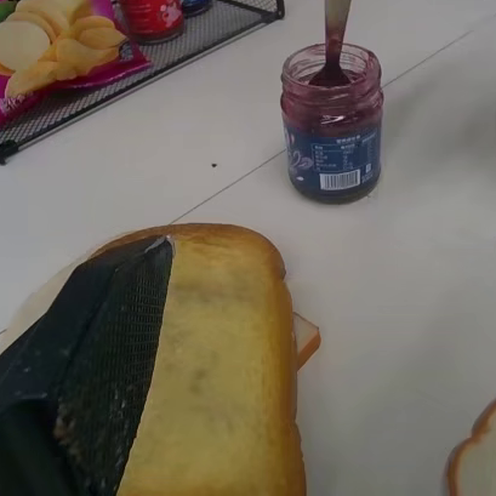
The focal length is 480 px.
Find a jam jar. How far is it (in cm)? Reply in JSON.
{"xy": [332, 123], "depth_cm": 24.7}
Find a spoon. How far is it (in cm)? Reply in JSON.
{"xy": [335, 23], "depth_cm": 24.8}
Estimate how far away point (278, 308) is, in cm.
20.5
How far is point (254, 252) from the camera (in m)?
0.228
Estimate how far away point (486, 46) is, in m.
0.409
